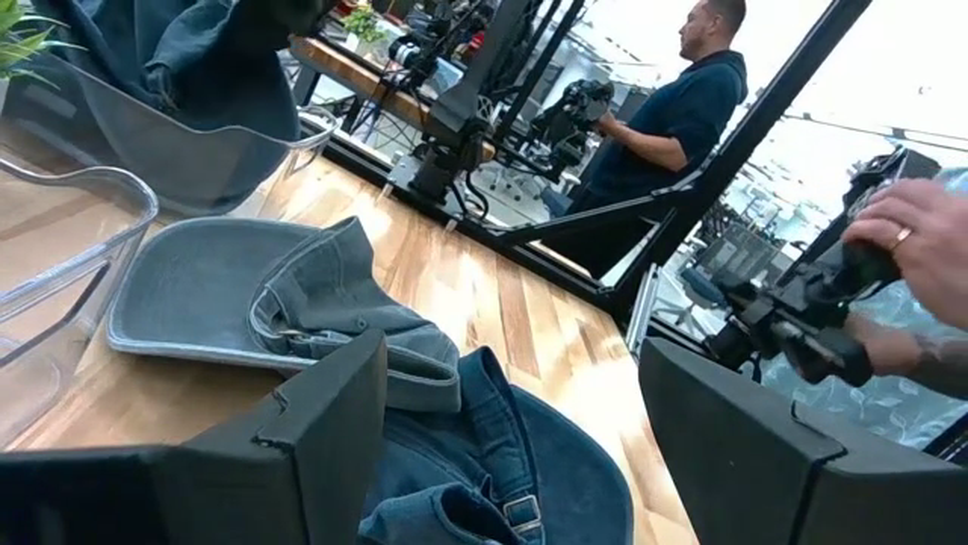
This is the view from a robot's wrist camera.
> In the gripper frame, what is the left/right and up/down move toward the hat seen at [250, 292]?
left 17.5 cm, down 7.0 cm
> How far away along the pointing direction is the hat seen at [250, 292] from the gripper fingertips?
21.7 cm
